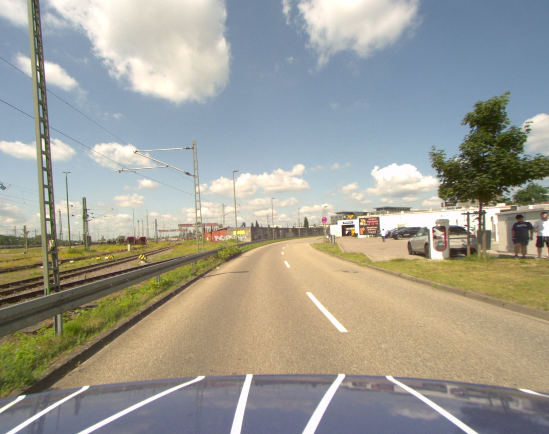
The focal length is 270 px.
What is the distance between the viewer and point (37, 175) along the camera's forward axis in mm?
5896

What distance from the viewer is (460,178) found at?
10.1 meters

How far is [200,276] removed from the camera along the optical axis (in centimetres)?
989

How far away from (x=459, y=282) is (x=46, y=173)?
11.4 m

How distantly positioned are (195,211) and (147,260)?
472 inches

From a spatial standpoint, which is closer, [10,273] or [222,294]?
[222,294]

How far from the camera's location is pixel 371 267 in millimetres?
12432

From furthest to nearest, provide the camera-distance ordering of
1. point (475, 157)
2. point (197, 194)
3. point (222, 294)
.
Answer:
point (197, 194)
point (475, 157)
point (222, 294)

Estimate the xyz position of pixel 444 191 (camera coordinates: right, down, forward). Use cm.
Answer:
(616, -88, 1076)

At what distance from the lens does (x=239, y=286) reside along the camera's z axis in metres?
9.00

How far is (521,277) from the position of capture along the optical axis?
8.42m

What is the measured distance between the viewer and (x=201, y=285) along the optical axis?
29.8 feet

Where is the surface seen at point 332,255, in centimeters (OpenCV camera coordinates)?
(406, 280, 1994)

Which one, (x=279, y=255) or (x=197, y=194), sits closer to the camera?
(x=197, y=194)

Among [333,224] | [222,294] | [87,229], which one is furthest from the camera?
[333,224]

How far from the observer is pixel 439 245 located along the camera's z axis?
13.1 m

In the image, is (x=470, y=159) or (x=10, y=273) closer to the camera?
(x=470, y=159)

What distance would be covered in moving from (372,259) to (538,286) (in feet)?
28.6

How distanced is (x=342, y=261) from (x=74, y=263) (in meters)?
23.1

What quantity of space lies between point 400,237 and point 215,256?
2930 cm

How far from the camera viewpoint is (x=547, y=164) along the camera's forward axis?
30.1 ft

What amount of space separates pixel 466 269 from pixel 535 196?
89.8 metres

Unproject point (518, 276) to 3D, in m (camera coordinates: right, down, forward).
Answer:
(7.07, 1.78, 8.59)
